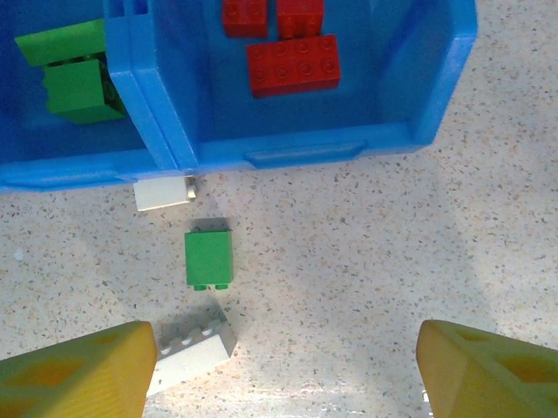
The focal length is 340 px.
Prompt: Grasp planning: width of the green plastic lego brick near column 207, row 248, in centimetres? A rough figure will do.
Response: 3

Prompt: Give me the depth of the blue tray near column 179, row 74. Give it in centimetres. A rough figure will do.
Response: 18

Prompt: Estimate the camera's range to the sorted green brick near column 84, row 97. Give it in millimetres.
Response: 230

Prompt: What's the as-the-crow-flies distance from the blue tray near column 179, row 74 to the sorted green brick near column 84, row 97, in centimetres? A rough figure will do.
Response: 9

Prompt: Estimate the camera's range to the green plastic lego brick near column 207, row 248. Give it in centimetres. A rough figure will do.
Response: 24

